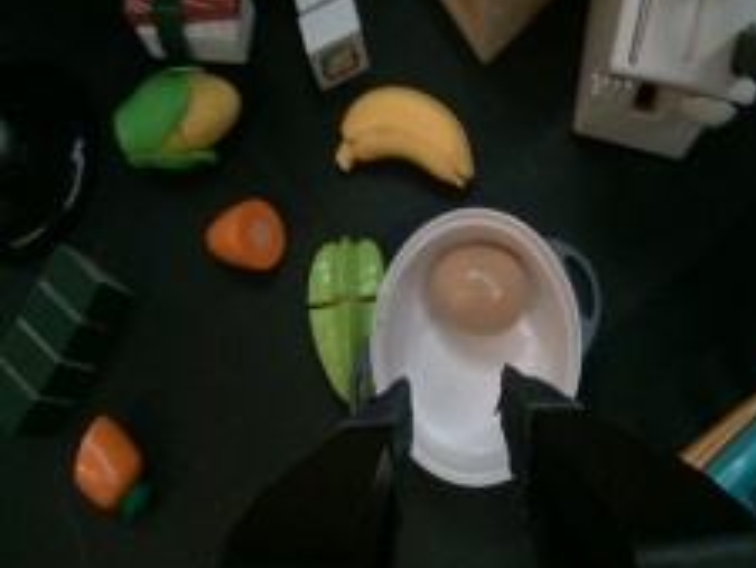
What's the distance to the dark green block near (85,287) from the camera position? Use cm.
33.6 cm

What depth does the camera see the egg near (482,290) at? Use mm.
313 mm

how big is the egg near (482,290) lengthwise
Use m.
0.058 m

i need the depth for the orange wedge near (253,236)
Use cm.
34.2 cm

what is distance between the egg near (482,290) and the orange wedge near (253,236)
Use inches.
5.9 in

